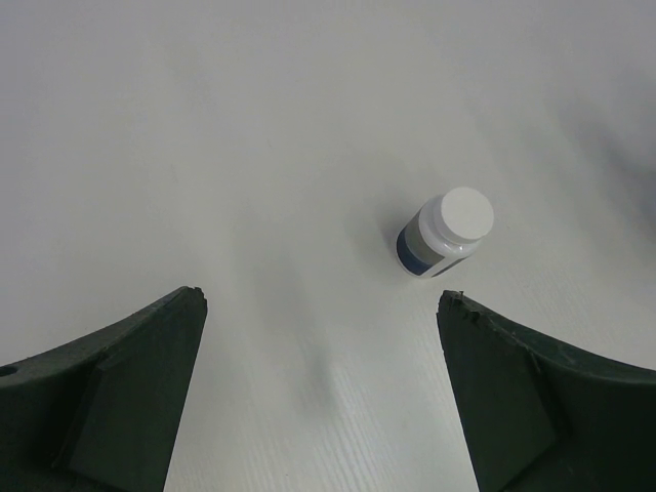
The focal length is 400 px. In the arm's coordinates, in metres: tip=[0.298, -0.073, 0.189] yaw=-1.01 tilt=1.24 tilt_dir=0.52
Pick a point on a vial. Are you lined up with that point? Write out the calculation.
Vial: at (445, 233)
Spot straight below the gripper: (295, 349)
Error right in the image ≈ 0.094 m
Error up in the image ≈ 0.069 m
Image right, in the arm's axes = (cos(yaw), sin(yaw)) = (cos(-1.01), sin(-1.01)) = (0.532, -0.847)
Image up, in the arm's axes = (-sin(yaw), cos(yaw)) = (0.847, 0.532)
Move = error right · image right + error up · image up = 0.094 · (0.532, -0.847) + 0.069 · (0.847, 0.532) = (0.108, -0.043) m
Goal = tip + move = (0.298, -0.073) + (0.108, -0.043) = (0.406, -0.116) m
Length of the move = √(0.108² + (-0.043)²) = 0.116 m
Lined up (within 0.02 m)? 0.116 ≥ 0.02, so no
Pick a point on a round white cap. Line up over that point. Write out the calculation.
Round white cap: at (465, 210)
Spot straight below the gripper: (295, 349)
Error right in the image ≈ 0.107 m
Error up in the image ≈ 0.083 m
Image right, in the arm's axes = (cos(yaw), sin(yaw)) = (cos(-1.01), sin(-1.01)) = (0.532, -0.847)
Image up, in the arm's axes = (-sin(yaw), cos(yaw)) = (0.847, 0.532)
Move = error right · image right + error up · image up = 0.107 · (0.532, -0.847) + 0.083 · (0.847, 0.532) = (0.127, -0.046) m
Goal = tip + move = (0.298, -0.073) + (0.127, -0.046) = (0.425, -0.119) m
Length of the move = √(0.127² + (-0.046)²) = 0.135 m
Lined up before moving (within 0.02 m)? 0.135 ≥ 0.02, so no
